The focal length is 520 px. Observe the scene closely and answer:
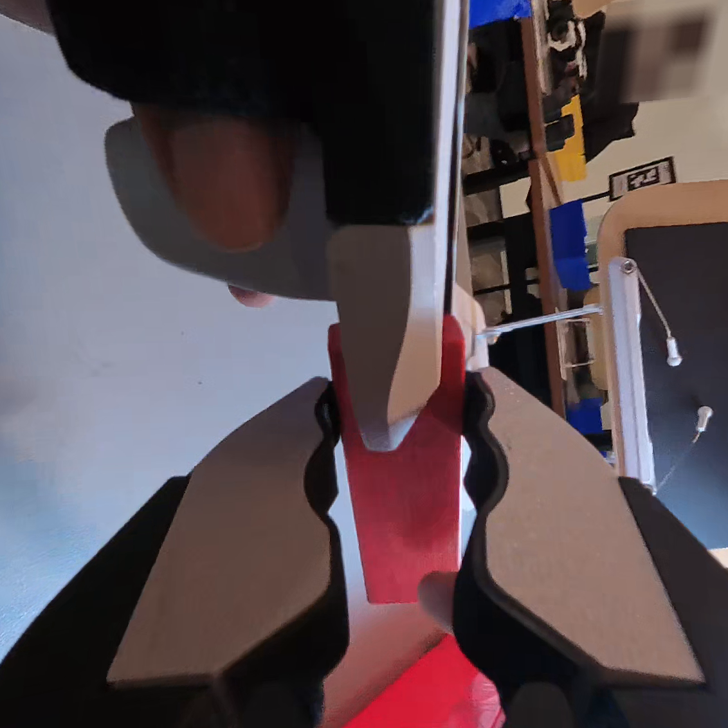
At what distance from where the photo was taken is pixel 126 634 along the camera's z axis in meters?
0.07

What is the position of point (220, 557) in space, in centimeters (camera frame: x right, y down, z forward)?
(-2.1, 3.0, 7.7)

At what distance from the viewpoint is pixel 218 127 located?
7.5cm

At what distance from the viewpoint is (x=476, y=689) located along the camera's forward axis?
25.9 centimetres

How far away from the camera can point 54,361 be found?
0.15 metres

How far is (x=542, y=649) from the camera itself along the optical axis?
0.06 m

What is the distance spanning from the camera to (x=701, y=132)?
398.5 cm

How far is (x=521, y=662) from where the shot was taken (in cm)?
6.3

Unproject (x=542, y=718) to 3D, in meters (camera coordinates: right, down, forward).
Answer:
(0.020, 0.039, 0.052)

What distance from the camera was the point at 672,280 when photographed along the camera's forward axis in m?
0.44

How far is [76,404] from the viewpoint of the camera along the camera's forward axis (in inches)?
6.16
